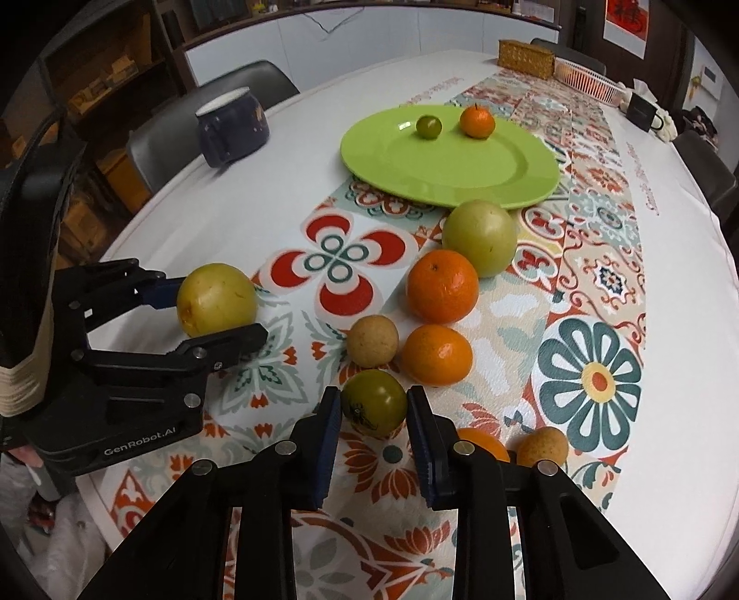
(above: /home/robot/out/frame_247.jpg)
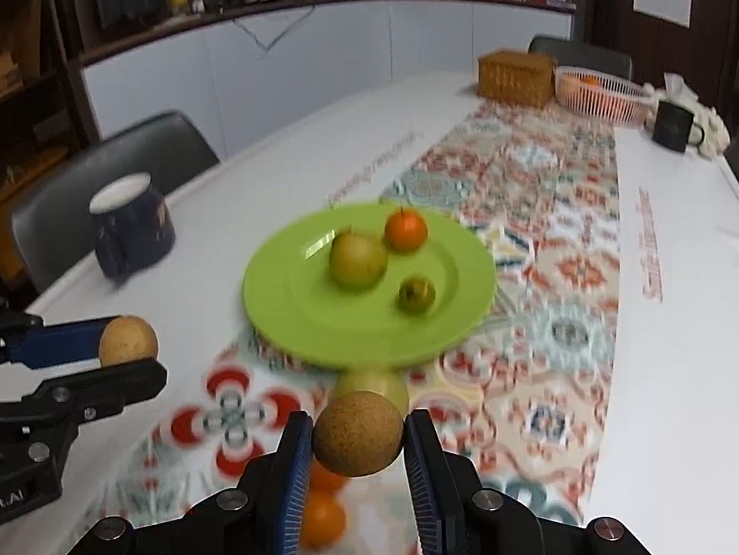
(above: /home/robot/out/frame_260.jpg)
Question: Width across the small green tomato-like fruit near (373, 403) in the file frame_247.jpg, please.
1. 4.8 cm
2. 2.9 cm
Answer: 2

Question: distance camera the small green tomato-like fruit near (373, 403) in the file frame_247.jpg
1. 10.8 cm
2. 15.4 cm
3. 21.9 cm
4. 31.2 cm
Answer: 1

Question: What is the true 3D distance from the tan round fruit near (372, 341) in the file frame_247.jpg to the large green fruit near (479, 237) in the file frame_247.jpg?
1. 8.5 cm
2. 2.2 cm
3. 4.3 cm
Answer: 1

